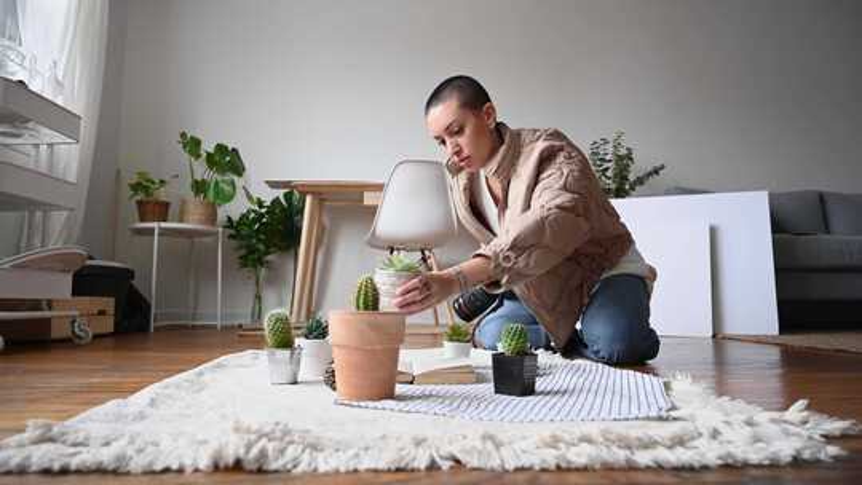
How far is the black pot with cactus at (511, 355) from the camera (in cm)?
87.5
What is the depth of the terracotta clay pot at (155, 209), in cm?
290.7
